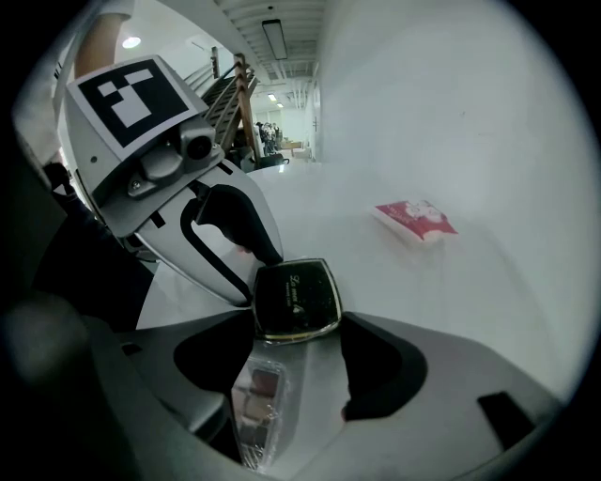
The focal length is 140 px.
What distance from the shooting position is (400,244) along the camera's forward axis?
152 mm

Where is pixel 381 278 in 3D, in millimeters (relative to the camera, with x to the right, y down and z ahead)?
(80, 39, 123)

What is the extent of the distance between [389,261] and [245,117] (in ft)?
8.89

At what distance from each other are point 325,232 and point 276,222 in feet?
0.24

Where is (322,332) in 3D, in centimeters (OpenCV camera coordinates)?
(1.4, 5.8, 7.8)

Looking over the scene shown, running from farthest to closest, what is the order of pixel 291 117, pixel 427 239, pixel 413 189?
pixel 291 117 > pixel 413 189 > pixel 427 239

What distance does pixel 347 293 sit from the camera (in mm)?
116

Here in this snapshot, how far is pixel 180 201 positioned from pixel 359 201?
245mm

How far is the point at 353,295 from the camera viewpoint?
0.11 meters

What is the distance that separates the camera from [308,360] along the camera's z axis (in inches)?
3.17

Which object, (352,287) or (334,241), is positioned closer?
(352,287)

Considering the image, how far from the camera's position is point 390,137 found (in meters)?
0.42

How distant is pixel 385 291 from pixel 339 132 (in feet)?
4.36

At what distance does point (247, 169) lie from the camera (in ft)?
6.30

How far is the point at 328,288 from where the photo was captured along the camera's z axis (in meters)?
0.10

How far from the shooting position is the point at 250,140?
2.00m

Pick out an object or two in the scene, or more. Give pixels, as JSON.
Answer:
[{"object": "clear eyeshadow case", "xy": [254, 400]}]

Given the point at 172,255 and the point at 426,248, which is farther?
the point at 426,248
